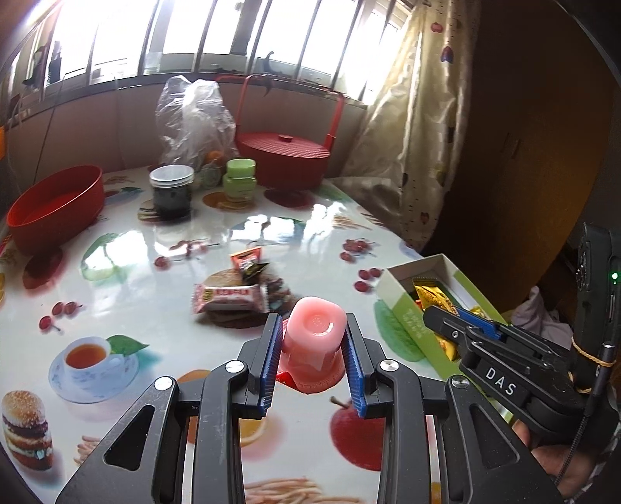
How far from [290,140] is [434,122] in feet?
1.568

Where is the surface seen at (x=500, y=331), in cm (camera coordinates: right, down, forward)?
(15.2, 5.6, 13.7)

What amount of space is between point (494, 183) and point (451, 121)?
0.347 m

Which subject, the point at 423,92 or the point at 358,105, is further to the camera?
the point at 358,105

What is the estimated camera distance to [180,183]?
292 millimetres

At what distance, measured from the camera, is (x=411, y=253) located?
0.388 metres

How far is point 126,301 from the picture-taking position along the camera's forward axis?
19.1 cm

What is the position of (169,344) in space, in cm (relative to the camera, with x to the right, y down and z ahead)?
(-12.4, 7.5, 17.6)

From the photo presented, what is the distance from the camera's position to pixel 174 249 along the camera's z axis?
0.265 meters

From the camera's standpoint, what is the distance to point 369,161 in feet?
2.494

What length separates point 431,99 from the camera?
55.7 cm

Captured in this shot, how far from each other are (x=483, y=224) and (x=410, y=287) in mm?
761

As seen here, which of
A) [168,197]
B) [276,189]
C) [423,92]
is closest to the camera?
[168,197]

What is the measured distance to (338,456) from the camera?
0.139 m

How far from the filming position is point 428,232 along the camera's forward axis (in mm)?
724

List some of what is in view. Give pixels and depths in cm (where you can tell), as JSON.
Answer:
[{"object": "lidded red basket", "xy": [285, 155], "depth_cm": 41.8}, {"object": "dark jar", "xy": [172, 192], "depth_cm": 29.6}, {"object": "open red tub", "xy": [58, 206]}, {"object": "green jar", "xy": [240, 176], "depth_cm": 36.1}, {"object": "clear plastic bag", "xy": [194, 113]}, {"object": "pink jelly cup", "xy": [316, 333], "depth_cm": 9.7}]

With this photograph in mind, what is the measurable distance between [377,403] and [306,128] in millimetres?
727

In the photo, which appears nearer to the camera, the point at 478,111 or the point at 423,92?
the point at 423,92
